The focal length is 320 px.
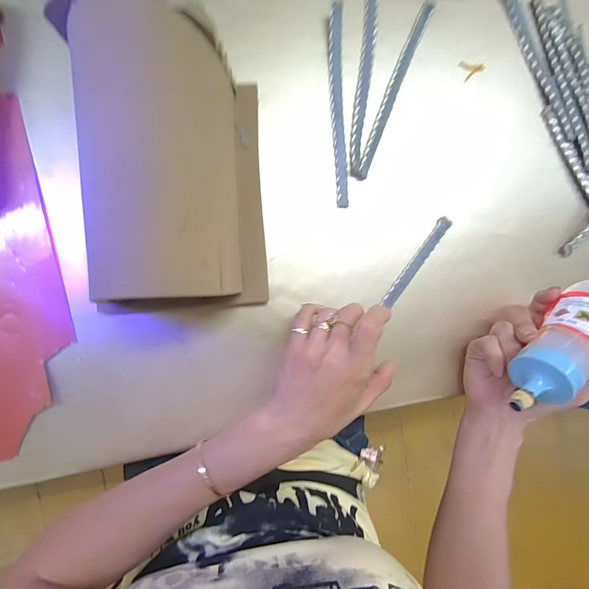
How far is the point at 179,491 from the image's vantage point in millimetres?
241

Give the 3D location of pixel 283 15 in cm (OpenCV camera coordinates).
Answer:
(-1.2, -28.1, 33.2)

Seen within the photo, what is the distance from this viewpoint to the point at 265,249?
317 mm

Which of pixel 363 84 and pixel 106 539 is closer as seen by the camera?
pixel 106 539

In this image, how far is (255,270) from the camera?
12.23 inches

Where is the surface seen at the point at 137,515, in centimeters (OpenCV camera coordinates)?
(-12.2, 17.1, 23.5)

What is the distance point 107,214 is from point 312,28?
283mm

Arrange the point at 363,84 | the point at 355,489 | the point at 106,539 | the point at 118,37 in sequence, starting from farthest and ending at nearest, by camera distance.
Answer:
the point at 355,489 → the point at 363,84 → the point at 106,539 → the point at 118,37

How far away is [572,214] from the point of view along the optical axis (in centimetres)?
35.8

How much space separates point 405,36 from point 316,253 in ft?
0.780

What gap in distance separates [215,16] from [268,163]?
0.145 metres

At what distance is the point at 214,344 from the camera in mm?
306

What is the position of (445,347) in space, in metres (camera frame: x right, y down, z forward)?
(0.160, 0.056, 0.341)

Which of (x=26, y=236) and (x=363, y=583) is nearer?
(x=363, y=583)

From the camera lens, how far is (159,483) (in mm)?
244

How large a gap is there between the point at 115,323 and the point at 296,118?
0.270 metres

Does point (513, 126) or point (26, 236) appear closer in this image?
point (26, 236)

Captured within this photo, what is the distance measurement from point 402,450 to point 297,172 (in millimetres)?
1034

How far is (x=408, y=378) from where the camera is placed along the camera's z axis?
0.332 meters

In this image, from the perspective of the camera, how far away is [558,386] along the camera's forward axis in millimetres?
245

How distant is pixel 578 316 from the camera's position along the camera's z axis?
268 mm

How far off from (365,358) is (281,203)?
7.02 inches

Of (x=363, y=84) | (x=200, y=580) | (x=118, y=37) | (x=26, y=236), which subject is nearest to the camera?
(x=200, y=580)
